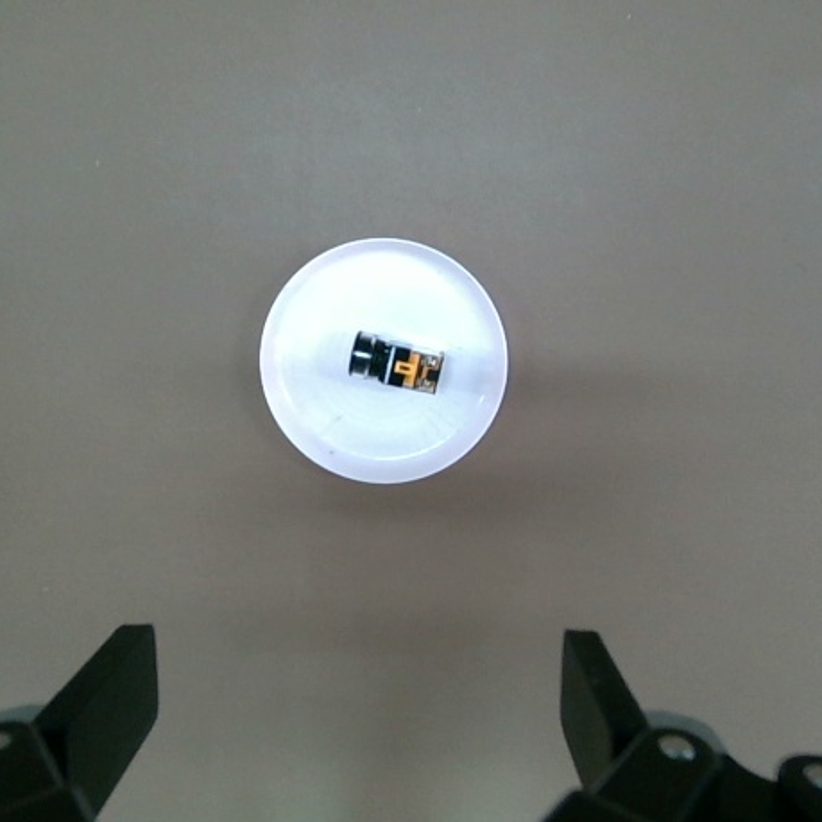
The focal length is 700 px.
Point to the orange switch.
Answer:
398,362
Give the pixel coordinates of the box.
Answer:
Not found.
